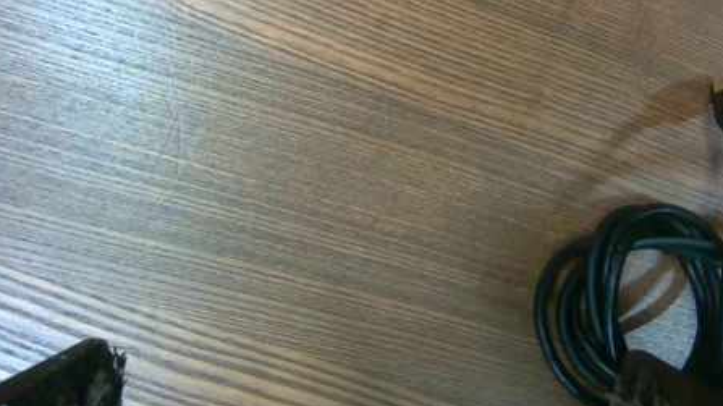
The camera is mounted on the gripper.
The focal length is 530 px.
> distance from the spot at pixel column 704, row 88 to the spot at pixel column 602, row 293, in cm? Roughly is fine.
approx. 11 centimetres
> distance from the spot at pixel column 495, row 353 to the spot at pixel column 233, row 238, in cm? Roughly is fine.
approx. 13 centimetres
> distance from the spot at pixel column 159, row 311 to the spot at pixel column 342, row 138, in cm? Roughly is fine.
approx. 11 centimetres
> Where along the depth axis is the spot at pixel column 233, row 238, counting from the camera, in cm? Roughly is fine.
approx. 22 centimetres
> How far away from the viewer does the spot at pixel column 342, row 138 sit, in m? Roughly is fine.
approx. 0.22 metres
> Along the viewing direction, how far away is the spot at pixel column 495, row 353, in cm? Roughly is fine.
approx. 24 centimetres
